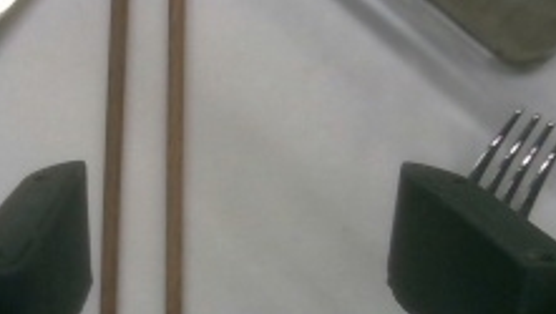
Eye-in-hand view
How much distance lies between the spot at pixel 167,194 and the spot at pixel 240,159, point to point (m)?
approx 0.028m
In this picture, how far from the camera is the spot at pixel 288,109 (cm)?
The spot at pixel 288,109 sits about 20.0cm away.
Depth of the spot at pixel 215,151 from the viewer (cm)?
Roughly 19.3cm.
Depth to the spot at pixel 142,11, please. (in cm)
20.8cm from the camera.
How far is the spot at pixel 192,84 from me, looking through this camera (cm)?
Depth: 20.0cm.
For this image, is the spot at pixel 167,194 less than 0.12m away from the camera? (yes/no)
No.
